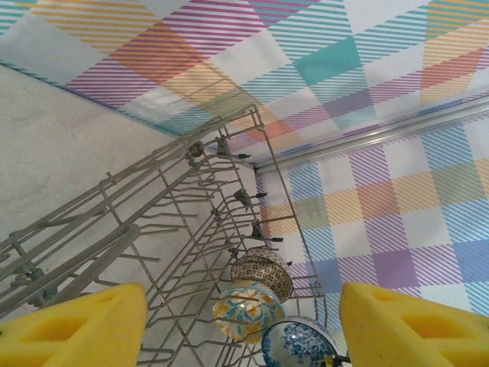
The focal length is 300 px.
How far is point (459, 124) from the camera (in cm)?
70.0
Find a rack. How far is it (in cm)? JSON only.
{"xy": [165, 225], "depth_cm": 48.0}
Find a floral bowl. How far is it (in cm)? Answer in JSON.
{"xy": [241, 317], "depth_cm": 45.3}
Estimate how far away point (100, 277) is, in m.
0.368
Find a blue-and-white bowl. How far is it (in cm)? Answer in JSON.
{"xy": [296, 340], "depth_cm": 42.6}
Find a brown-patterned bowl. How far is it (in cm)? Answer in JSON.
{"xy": [250, 267], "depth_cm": 51.7}
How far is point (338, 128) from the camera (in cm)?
72.9
